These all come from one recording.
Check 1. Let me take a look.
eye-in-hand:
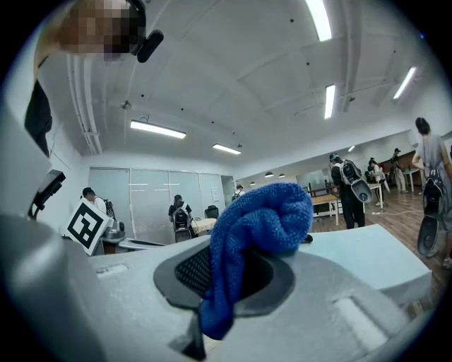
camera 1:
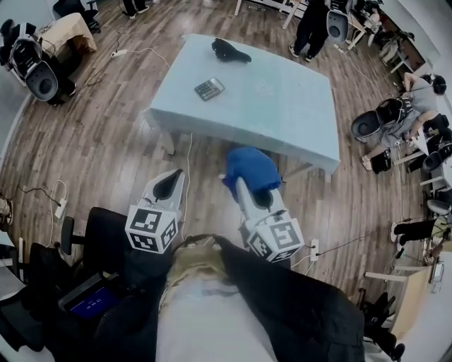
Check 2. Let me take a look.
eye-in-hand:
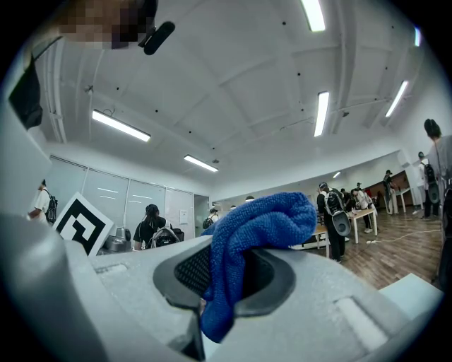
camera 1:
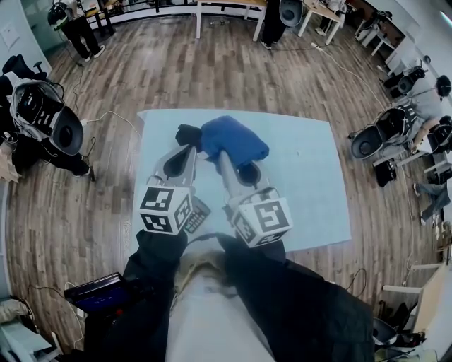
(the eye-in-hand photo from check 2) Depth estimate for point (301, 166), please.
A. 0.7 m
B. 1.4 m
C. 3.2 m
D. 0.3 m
C
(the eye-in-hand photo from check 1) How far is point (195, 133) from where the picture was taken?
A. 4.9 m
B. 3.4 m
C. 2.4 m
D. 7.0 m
B
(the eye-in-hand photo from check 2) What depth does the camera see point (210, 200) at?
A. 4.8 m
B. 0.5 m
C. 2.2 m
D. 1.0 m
A
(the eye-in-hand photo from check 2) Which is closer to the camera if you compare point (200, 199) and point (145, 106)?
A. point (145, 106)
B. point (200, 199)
A
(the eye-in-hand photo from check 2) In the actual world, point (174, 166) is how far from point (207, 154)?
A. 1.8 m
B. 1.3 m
B
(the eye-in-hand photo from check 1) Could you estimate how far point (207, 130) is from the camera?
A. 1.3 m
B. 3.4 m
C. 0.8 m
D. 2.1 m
B
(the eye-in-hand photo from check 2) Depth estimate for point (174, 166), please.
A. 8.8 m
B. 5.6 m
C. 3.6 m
C
